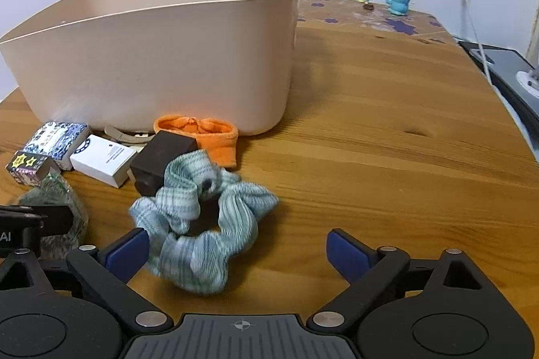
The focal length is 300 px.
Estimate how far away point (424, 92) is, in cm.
29.3
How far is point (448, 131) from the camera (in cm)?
24.3
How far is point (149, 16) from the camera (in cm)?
16.8
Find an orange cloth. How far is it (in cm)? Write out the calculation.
Location: (215, 136)
Opposite edges: (169, 115), (235, 150)
Span in the image = sqrt((235 - 169)^2 + (150 - 115)^2) = 75 px
Actual span ≈ 5.9 cm
Depth = focal length * actual span / span in the image = 300 * 5.9 / 75 = 23.6 cm
